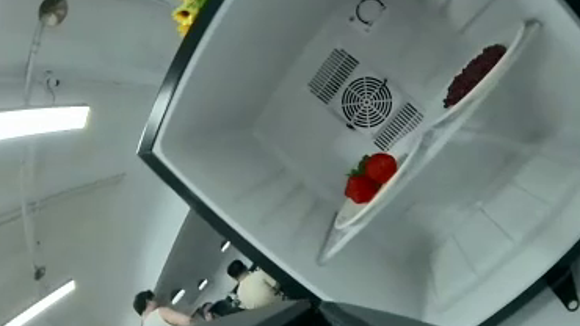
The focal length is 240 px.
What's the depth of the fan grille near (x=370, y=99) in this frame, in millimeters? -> 364mm
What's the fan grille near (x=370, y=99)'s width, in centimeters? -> 8.2cm
